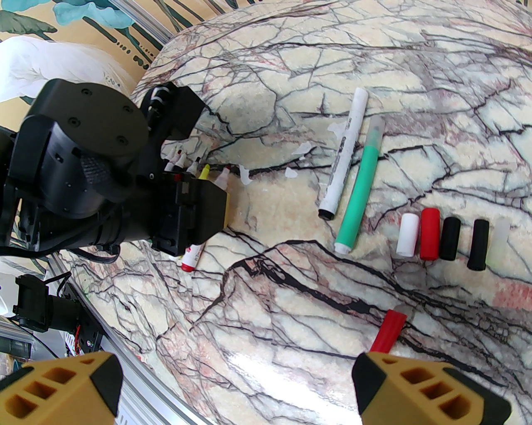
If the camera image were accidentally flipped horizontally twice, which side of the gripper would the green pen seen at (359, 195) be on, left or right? right
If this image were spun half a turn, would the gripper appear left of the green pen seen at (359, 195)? no
